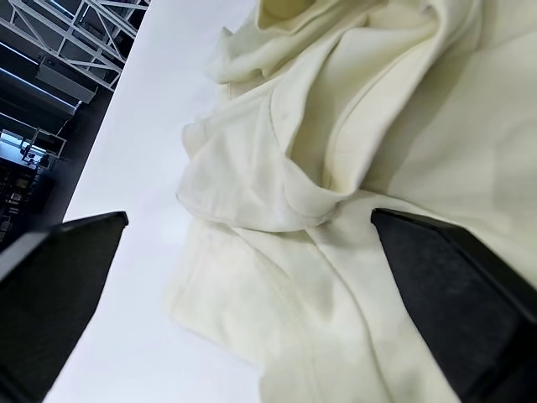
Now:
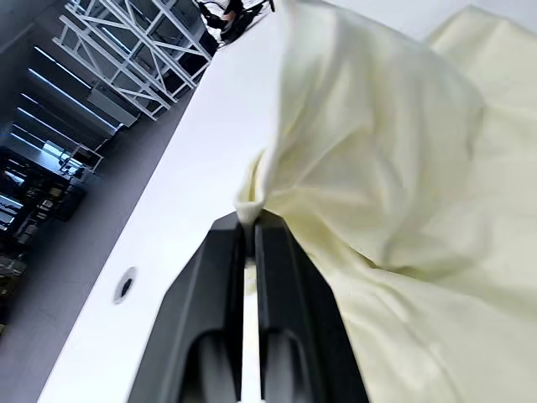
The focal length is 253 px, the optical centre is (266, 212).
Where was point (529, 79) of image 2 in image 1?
out of view
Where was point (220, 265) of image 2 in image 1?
on the gripper
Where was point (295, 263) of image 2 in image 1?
on the gripper
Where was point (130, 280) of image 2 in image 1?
hidden
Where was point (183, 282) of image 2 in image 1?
on the gripper
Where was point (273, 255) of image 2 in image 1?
on the gripper
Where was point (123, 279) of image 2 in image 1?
hidden
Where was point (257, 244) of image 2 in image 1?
on the gripper
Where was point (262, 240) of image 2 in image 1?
on the gripper
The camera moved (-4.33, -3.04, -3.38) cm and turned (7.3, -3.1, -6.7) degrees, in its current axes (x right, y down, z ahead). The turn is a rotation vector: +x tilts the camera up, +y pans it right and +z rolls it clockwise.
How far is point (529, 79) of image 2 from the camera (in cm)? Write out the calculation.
In image 1: out of view, so can't triangulate
Estimated depth ≈ 15.7 cm
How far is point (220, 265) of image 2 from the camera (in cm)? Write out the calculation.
In image 1: it moves with the camera, so can't triangulate
Estimated depth ≈ 6.7 cm
